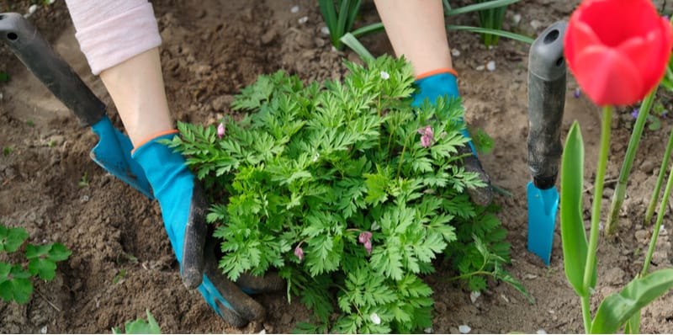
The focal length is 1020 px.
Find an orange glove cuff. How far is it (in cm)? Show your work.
Location: (437, 72)
Endpoints: (415, 77), (455, 70)
Apparent size = √((455 - 415)² + (77 - 70)²) = 41 px
Real size ≈ 5.0 cm
Depth = focal length × real size / apparent size = 1020 × 5.0 / 41 = 124.4 cm
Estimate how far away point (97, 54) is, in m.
1.224
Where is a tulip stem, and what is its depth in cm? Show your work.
Location: (628, 164)
Endpoints: (608, 235), (655, 87)
Apparent size = √((655 - 608)² + (235 - 87)²) = 155 px
Real size ≈ 18.1 cm
Depth = focal length × real size / apparent size = 1020 × 18.1 / 155 = 119.1 cm
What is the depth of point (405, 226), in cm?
112.4
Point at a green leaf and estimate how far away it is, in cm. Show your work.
Location: (573, 210)
Endpoints: (573, 123), (580, 295)
Apparent size = √((580 - 573)² + (295 - 123)²) = 172 px
Real size ≈ 15.7 cm
Depth = focal length × real size / apparent size = 1020 × 15.7 / 172 = 93.1 cm
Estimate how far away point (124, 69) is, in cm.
123.8
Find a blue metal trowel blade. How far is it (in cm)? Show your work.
Location: (542, 220)
Endpoints: (542, 189), (544, 263)
Apparent size = √((544 - 542)² + (263 - 189)²) = 74 px
Real size ≈ 8.9 cm
Depth = focal length × real size / apparent size = 1020 × 8.9 / 74 = 122.7 cm
